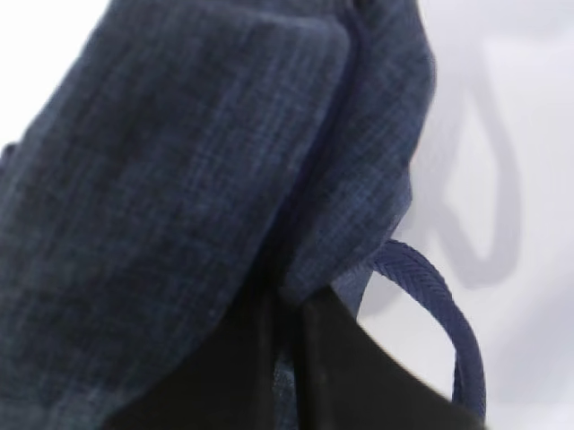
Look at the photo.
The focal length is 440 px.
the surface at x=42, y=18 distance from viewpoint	35.8 cm
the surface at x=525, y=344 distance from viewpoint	26.4 cm
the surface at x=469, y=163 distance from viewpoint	27.1 cm
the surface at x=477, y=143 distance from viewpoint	26.9 cm
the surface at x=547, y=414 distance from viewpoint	25.8 cm
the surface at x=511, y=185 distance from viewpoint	26.4 cm
